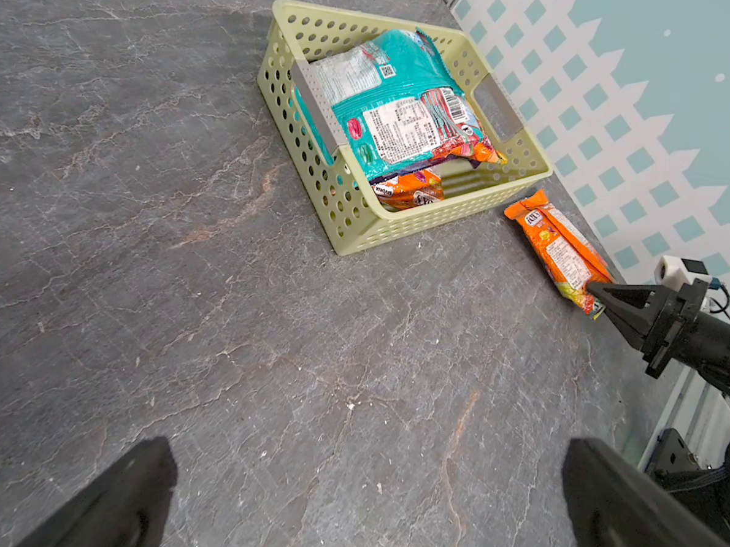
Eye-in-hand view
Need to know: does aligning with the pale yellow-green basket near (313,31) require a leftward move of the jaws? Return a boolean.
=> true
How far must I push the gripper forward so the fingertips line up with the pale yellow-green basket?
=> 37.4 cm
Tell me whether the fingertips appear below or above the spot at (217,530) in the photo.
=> above
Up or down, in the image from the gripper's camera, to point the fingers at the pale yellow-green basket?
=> up
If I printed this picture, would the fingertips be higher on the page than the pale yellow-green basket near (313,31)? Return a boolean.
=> false
